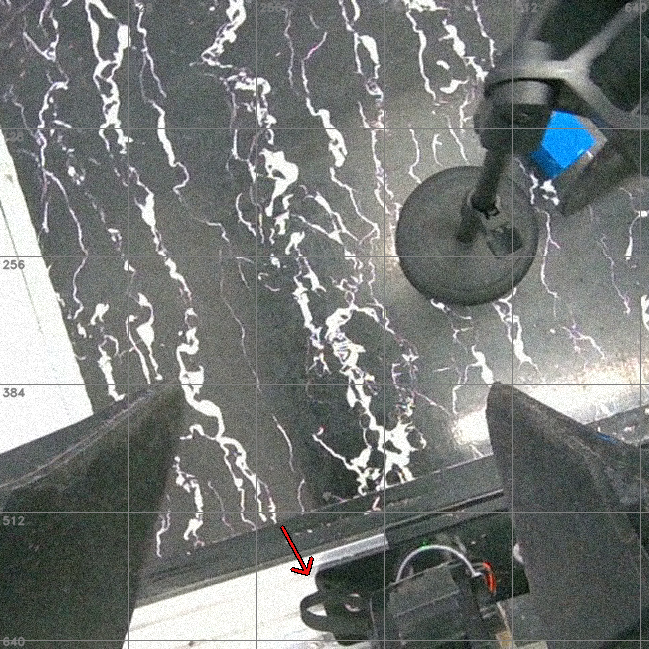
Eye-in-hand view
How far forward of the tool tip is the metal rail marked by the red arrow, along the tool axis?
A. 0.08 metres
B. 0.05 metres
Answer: B. 0.05 metres
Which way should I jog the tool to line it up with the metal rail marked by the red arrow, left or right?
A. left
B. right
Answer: A. left
